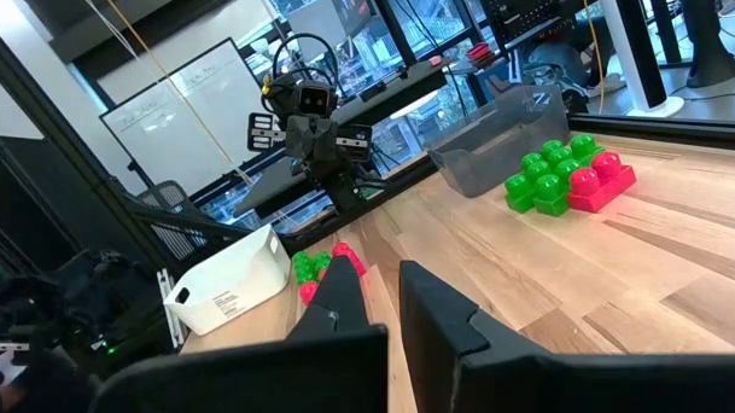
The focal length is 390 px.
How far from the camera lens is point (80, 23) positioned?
123.28 inches

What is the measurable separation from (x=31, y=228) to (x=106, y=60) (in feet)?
5.158

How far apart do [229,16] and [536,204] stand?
3.560 meters

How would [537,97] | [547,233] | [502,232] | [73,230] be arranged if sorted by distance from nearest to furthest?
[547,233], [502,232], [537,97], [73,230]

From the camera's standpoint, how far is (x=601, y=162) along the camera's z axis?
408mm

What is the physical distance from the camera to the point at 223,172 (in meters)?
3.273

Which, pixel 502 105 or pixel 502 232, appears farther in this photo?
pixel 502 105

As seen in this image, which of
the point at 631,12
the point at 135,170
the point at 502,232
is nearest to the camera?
the point at 502,232

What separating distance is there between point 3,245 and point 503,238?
9.854ft

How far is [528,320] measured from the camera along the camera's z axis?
325 mm

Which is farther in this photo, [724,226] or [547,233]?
[547,233]

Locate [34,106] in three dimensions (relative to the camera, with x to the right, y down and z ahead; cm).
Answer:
(-54.4, -16.3, 63.5)

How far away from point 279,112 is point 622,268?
520 millimetres

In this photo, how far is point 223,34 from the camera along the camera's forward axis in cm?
333.5

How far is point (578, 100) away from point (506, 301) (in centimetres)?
46.1

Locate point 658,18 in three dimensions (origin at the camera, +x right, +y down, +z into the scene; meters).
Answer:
(1.981, -1.279, 2.654)

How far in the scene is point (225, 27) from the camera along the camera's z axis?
10.914 ft

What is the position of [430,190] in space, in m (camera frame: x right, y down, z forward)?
(0.112, -0.029, 0.700)

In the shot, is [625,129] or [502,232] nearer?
[502,232]

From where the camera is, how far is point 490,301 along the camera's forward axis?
36.8 centimetres

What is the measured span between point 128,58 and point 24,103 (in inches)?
125.36

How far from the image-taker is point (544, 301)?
333mm

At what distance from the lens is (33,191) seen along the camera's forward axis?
2221 mm
